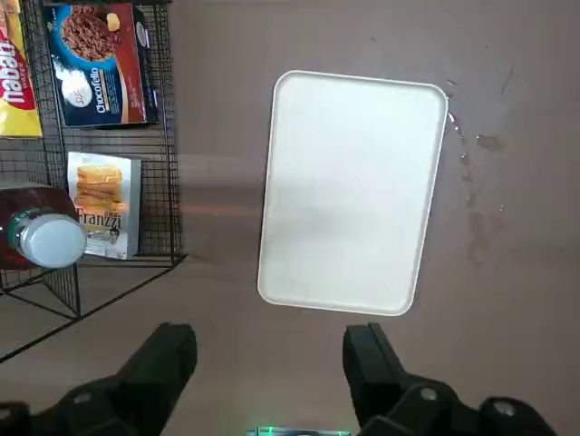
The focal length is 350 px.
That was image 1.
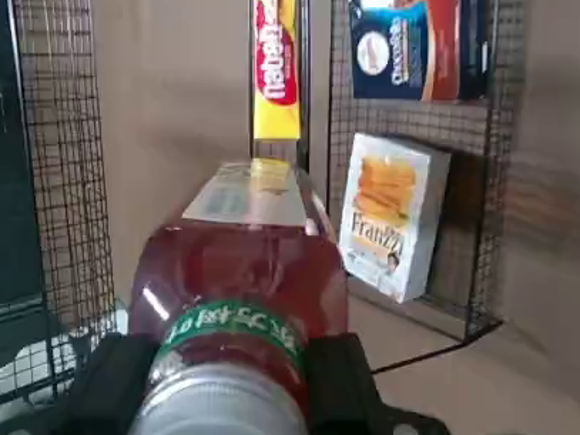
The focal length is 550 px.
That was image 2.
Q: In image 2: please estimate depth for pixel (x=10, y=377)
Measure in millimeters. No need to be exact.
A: 1111
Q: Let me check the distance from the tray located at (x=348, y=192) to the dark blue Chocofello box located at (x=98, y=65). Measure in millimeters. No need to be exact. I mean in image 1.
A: 404
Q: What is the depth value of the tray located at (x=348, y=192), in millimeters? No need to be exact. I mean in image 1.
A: 567
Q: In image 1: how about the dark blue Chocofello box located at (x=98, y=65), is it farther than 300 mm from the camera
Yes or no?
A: yes
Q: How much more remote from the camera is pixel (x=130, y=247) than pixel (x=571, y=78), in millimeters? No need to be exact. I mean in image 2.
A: 731
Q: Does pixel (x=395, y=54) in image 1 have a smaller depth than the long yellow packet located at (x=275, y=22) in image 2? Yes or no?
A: no
